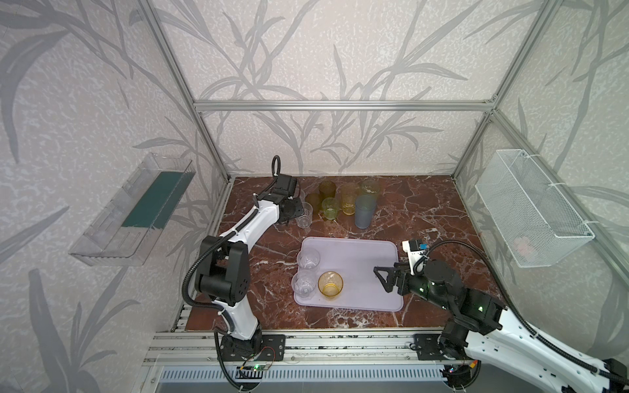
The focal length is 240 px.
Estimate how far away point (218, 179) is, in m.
1.225
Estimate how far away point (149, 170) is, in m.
0.765
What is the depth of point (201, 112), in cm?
98.0
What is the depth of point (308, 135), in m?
1.102
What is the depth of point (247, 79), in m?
0.905
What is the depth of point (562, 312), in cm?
70.8
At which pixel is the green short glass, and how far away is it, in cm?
(331, 205), 107.2 cm
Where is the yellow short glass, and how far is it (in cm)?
(331, 283), 86.9 cm
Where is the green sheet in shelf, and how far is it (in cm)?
(157, 205), 64.6 cm
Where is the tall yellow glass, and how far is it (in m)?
(347, 191), 1.048 m
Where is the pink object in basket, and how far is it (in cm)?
(521, 244), 76.6 cm
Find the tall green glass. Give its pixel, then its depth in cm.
(370, 183), 127.0 cm
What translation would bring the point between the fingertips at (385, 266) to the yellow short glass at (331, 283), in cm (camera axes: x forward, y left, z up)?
13.7, 16.4, -10.2
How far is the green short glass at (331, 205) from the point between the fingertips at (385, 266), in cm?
41.5
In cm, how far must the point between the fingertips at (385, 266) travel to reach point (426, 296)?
15.3
